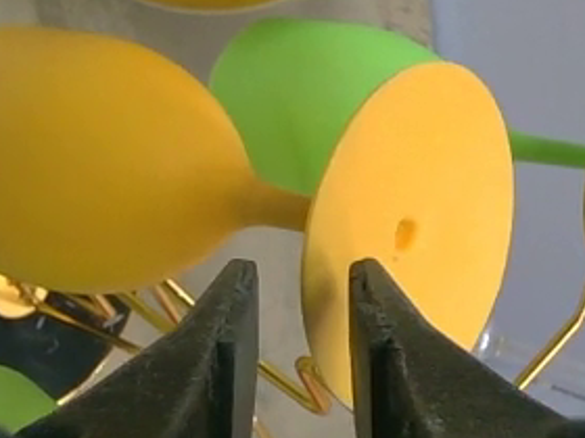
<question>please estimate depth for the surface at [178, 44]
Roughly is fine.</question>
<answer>0.50 meters</answer>
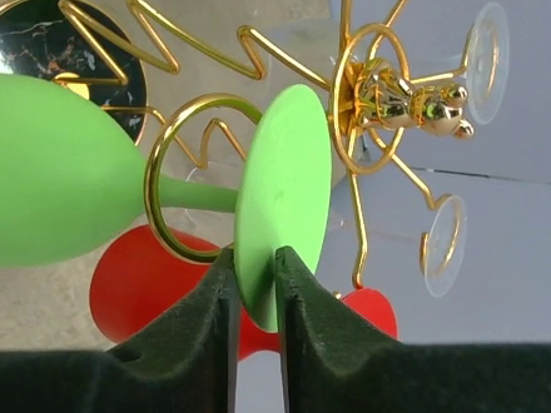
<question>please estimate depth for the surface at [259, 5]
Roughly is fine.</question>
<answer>0.57 meters</answer>
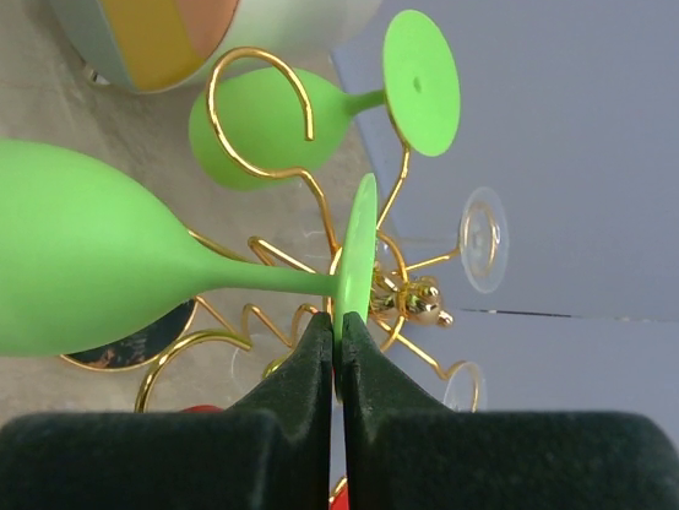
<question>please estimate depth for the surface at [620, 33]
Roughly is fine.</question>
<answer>0.49 meters</answer>
